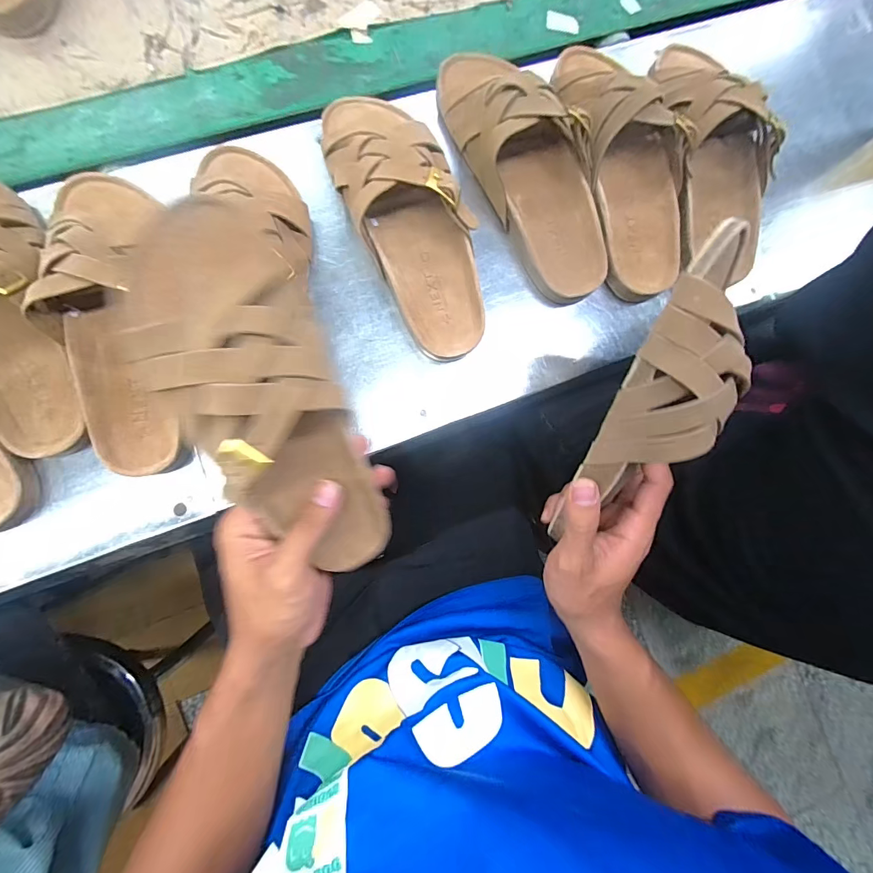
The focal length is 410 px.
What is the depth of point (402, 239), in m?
0.314
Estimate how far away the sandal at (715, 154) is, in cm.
37.8
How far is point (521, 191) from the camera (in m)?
0.329
